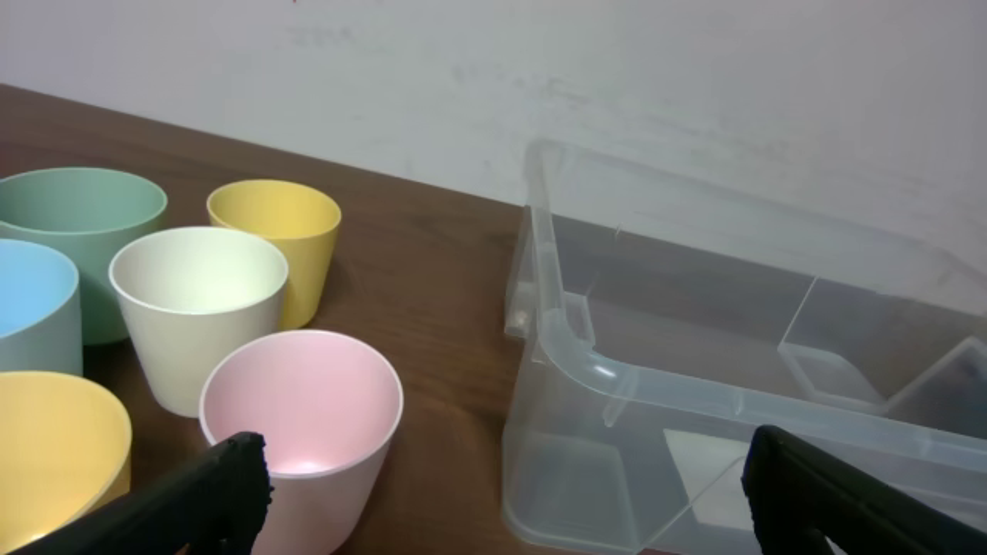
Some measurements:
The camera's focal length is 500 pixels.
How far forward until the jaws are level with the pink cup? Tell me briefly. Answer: Looks like 12.0cm.
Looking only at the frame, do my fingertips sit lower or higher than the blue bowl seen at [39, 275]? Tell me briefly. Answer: In the frame, the fingertips appear lower than the blue bowl seen at [39, 275].
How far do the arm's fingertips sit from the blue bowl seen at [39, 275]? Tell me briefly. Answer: The gap is 25.5cm.
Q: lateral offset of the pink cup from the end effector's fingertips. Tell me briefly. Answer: Close to 9.2cm to the left.
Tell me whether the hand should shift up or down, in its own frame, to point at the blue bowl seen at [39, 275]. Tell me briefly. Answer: Move the gripper down.
